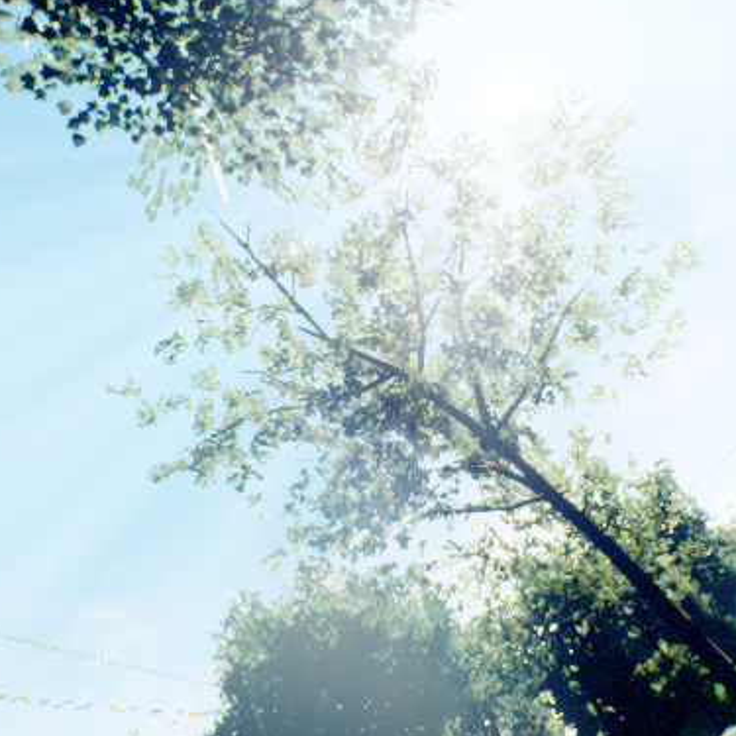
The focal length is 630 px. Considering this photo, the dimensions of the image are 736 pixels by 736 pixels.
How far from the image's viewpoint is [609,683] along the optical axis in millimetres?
55700

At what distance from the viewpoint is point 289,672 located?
182 feet

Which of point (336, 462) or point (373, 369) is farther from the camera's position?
point (336, 462)

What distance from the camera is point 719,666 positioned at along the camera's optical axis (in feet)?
46.0

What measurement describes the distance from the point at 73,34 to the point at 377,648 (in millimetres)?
55681

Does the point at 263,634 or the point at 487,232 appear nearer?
the point at 487,232

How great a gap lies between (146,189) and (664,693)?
58.9m

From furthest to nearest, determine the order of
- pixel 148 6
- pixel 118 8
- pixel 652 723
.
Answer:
1. pixel 652 723
2. pixel 148 6
3. pixel 118 8

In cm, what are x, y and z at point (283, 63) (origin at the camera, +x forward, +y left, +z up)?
(1598, 198, 740)

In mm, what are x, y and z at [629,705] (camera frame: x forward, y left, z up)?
(55471, -24494, -31571)

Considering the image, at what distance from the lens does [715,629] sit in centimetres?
6703

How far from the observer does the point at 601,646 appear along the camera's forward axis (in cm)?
5870

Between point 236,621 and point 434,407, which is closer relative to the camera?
point 434,407

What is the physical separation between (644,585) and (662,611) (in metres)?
0.71

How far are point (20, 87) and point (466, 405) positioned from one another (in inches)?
517

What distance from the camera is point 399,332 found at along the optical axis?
1413 centimetres

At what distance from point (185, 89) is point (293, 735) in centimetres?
5005

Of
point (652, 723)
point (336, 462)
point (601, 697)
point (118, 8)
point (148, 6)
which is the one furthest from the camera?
point (601, 697)

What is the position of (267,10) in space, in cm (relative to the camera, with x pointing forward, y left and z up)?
(1452, 214, 786)

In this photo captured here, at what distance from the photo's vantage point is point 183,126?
14.8 m

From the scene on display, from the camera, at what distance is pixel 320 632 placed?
5788cm

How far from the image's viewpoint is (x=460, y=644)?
211 ft

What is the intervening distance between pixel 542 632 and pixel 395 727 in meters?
18.6
